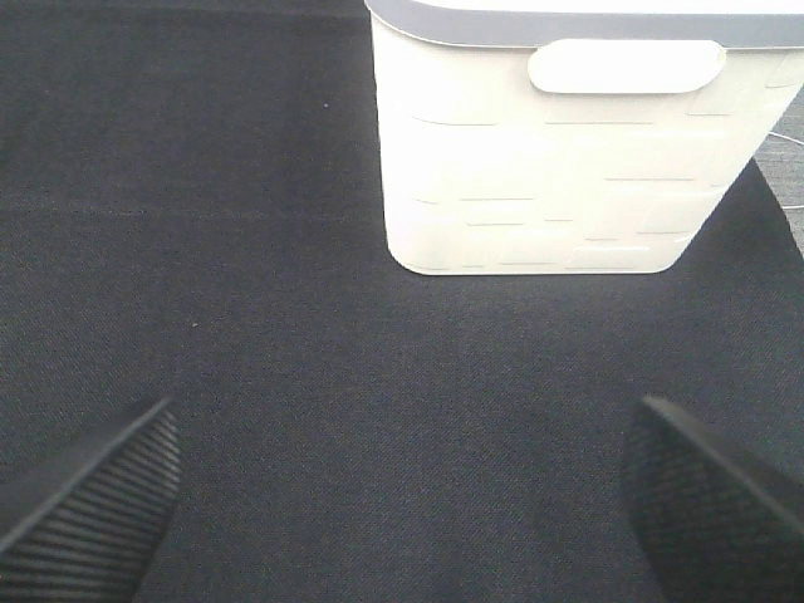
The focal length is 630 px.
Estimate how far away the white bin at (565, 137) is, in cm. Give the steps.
True size ~ 21.4 cm
Edges: (381, 136), (765, 136)
Size in pixels = 765 - 381 = 384 px
Distance = focal length * true size / size in pixels = 630 * 21.4 / 384 = 35.1 cm
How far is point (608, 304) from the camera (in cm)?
44.5
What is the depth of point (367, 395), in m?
0.392
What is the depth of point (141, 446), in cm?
9.7
